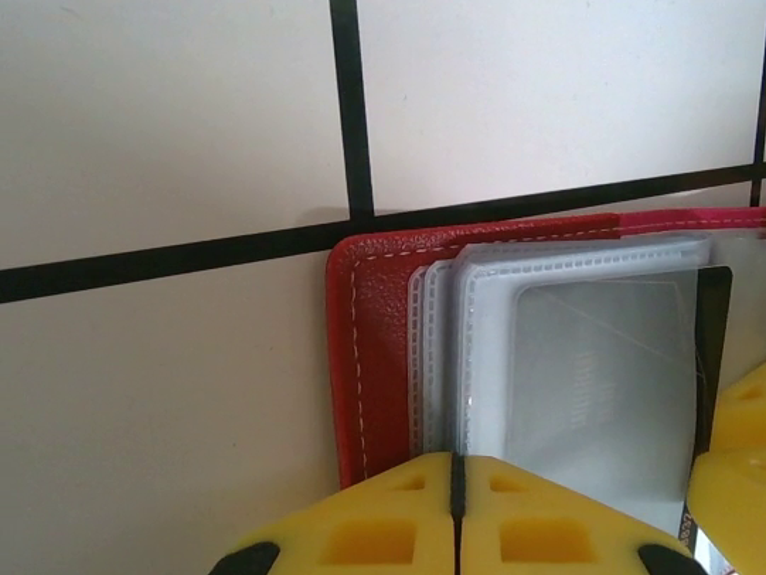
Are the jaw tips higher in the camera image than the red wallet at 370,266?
No.
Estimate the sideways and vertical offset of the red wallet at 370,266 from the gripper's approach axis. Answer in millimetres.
13 mm left / 37 mm up.
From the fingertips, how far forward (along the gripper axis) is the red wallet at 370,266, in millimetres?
6 mm.
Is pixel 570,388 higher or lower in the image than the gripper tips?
Higher.
